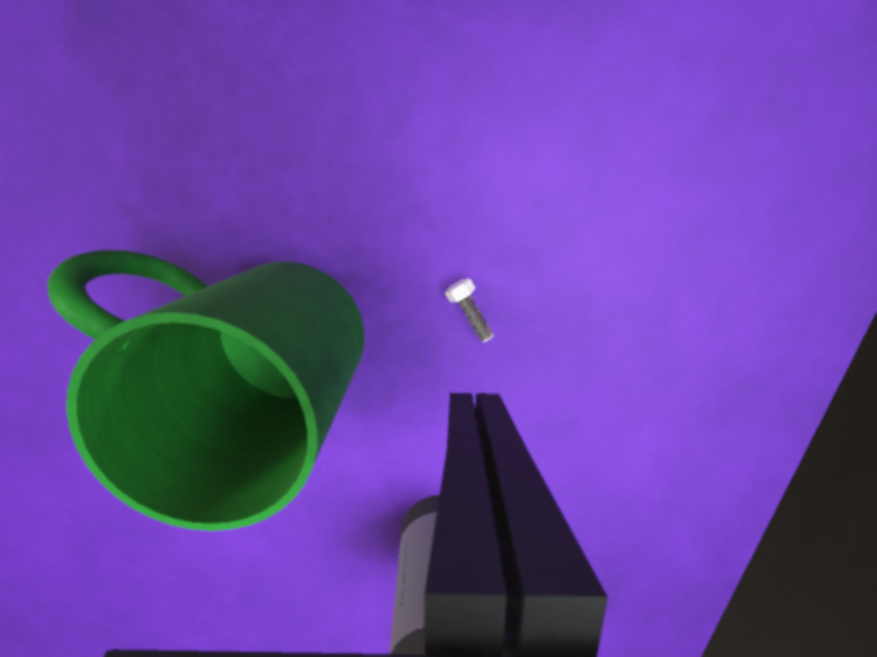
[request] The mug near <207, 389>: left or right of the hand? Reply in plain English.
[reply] Relative to the end effector, the mug near <207, 389> falls on the left.
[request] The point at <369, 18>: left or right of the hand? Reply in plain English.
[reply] Relative to the end effector, the point at <369, 18> falls on the left.
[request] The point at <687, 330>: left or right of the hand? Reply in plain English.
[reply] Relative to the end effector, the point at <687, 330> falls on the right.
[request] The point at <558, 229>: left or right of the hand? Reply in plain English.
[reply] Relative to the end effector, the point at <558, 229> falls on the right.
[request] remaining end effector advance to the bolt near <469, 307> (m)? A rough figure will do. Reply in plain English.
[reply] The forward distance from the fingertips along the tool axis to the bolt near <469, 307> is 0.08 meters.
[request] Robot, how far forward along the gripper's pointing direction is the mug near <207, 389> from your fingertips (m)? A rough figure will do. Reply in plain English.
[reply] The fingertips would draw even with the mug near <207, 389> after a forward move of 0.06 meters.
